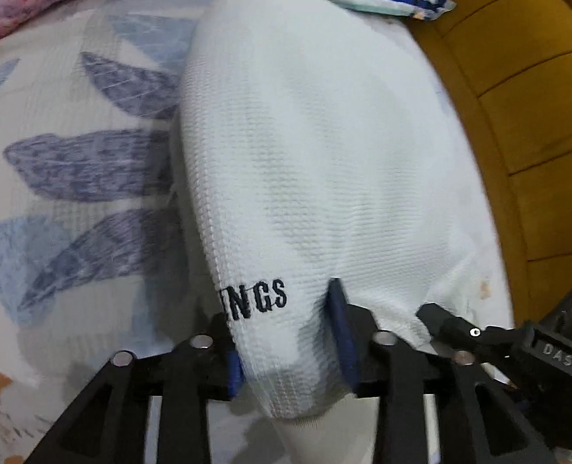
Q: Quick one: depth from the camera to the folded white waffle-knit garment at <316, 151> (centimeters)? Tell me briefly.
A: It's 13.3cm away.
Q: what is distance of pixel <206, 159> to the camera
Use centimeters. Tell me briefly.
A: It's about 11.2cm away.
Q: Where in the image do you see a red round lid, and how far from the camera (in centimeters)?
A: I can't see the red round lid here.
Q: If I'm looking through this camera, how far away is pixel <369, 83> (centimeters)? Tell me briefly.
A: The depth is 16.3cm.
